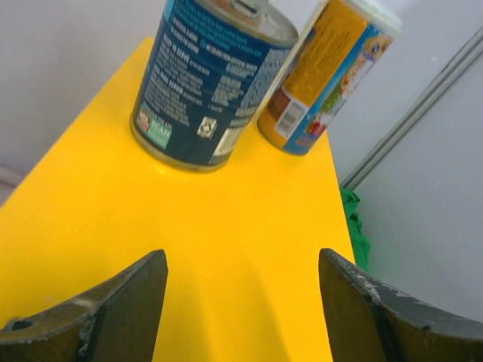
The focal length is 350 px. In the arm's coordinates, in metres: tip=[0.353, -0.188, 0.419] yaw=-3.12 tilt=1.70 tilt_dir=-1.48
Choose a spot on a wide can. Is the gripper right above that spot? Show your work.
Wide can: at (220, 50)
Where the gripper would land: (193, 319)
Gap right in the picture ≈ -0.033 m, after correcting for the viewing angle (in raw pixels, the point is right of the landing spot)
Gap up in the picture ≈ 0.111 m
Picture right, in the arm's axes = (cos(yaw), sin(yaw)) = (cos(-3.12), sin(-3.12)) = (-1.000, -0.022)
Picture up, in the arm's axes = (-sin(yaw), cos(yaw)) = (0.022, -1.000)
Move = gap right × picture right + gap up × picture up = -0.033 × (-1.000, -0.022) + 0.111 × (0.022, -1.000) = (0.035, -0.110) m
New position = tip + move = (0.353, -0.188) + (0.035, -0.110) = (0.388, -0.298) m
Length of the move = √(0.035² + (-0.110)²) = 0.115 m
Lined up (within 0.02 m)? 0.115 ≥ 0.02, so no
